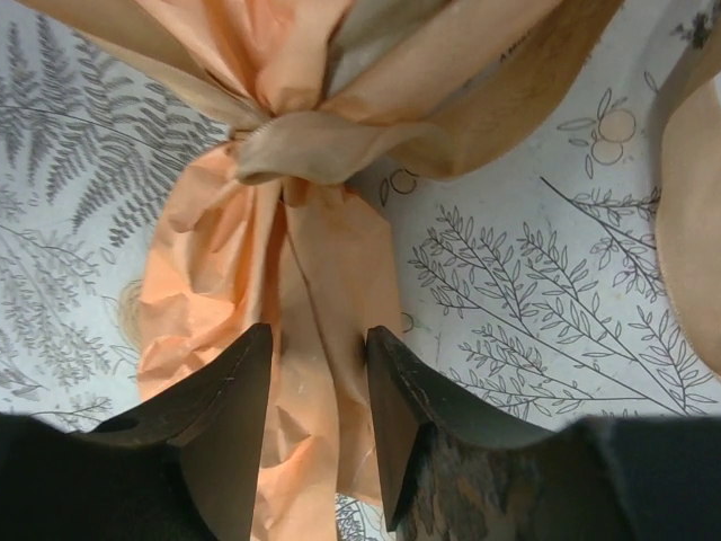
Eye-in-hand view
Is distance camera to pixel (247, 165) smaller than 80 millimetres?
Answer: No.
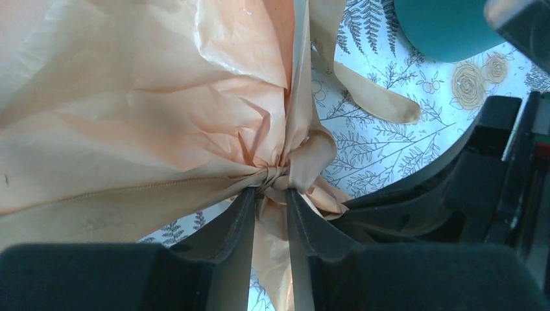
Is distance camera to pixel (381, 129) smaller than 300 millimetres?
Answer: Yes.
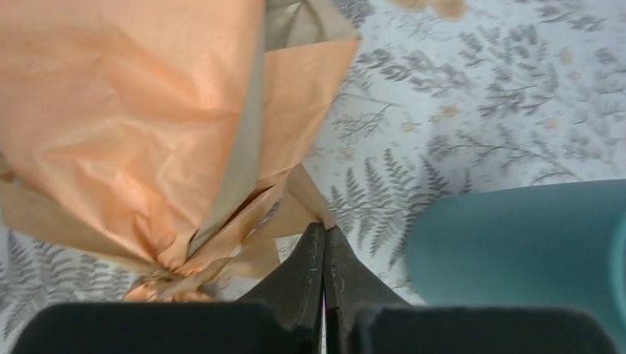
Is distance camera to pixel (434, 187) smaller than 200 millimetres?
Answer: No.
